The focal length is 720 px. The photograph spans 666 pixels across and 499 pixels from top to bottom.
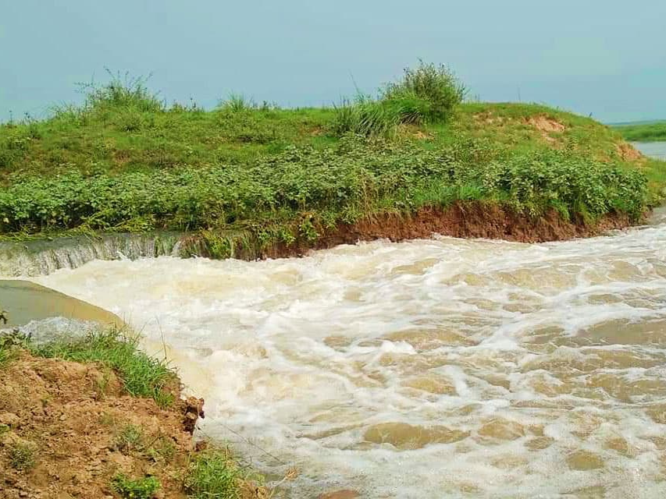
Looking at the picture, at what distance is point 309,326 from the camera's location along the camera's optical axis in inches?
282

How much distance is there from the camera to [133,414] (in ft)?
13.8

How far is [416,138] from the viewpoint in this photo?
1666 cm

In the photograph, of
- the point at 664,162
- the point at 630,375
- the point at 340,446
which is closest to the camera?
the point at 340,446

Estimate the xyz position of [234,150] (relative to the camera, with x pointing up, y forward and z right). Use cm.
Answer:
(209, 1517, -206)

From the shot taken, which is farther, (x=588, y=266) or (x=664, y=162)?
(x=664, y=162)

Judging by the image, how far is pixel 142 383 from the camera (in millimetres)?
4770

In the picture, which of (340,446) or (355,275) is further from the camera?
(355,275)

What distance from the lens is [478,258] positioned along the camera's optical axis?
31.4 ft

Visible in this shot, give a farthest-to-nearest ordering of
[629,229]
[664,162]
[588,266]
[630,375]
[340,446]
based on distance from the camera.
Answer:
[664,162] > [629,229] > [588,266] > [630,375] > [340,446]

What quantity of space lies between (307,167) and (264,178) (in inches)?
45.8

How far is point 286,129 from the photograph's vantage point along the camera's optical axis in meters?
16.9

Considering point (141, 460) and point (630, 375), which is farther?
point (630, 375)

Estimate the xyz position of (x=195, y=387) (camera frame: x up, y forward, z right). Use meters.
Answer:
(-1.05, 5.51, -1.04)

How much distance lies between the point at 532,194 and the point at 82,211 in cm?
683

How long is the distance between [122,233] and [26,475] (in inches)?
270

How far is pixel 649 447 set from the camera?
417cm

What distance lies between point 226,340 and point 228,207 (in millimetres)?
4049

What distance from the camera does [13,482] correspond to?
3411 millimetres

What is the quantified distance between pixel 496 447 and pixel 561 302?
3.51 meters

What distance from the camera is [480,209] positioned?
11.2 m

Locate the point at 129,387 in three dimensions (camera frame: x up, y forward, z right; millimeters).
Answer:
(-892, 4707, -1312)

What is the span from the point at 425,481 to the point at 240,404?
181 cm
